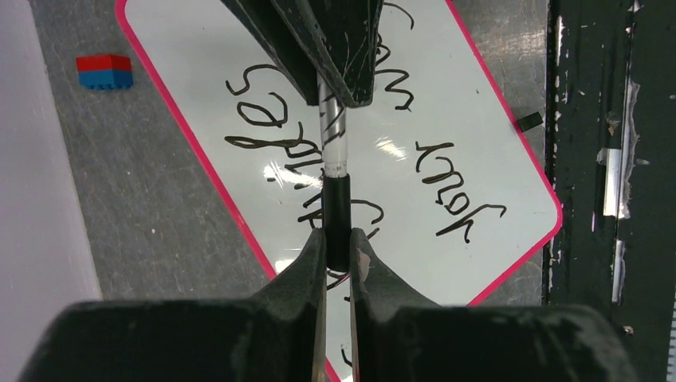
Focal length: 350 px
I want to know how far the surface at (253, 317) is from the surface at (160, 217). 567 millimetres
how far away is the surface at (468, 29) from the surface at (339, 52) 313 millimetres
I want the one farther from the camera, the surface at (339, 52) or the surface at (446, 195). the surface at (446, 195)
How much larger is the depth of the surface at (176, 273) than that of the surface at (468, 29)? 191 millimetres
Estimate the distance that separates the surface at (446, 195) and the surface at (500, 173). 66 millimetres
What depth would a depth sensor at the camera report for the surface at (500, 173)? 328 millimetres
